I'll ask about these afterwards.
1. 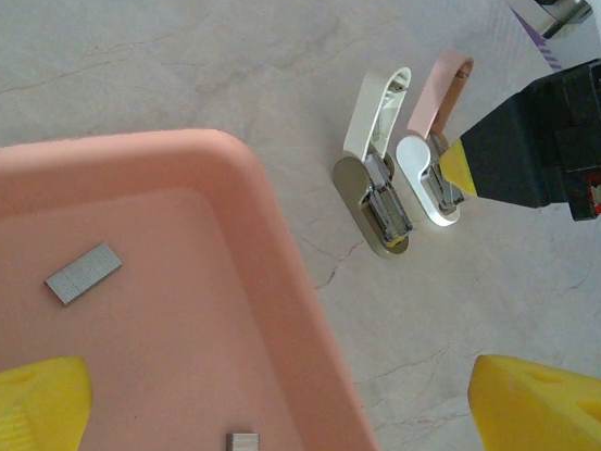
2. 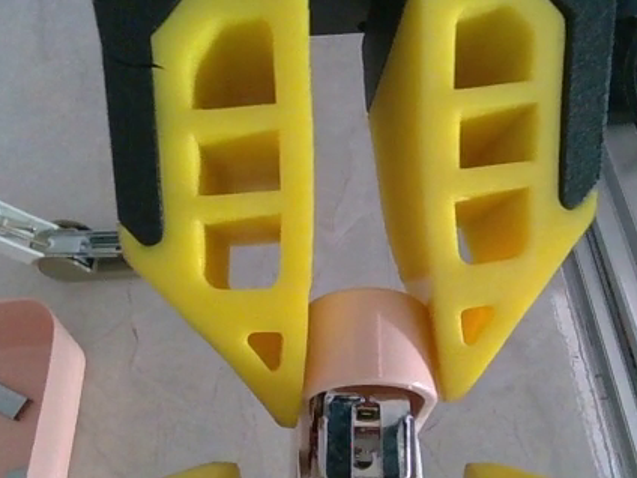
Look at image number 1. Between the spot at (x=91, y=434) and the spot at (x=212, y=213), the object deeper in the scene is the spot at (x=212, y=213).
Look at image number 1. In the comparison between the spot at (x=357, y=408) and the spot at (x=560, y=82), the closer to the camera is the spot at (x=357, y=408).
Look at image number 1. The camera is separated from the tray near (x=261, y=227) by 18.4cm.
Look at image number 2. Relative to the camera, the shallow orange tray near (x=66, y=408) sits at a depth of 29.4cm.
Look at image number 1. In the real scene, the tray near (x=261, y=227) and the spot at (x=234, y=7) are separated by 17.1cm, point to point.
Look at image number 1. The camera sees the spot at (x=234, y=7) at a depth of 27.3cm.
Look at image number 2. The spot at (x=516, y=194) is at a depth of 8.3cm.
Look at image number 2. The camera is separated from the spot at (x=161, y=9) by 7.3cm.
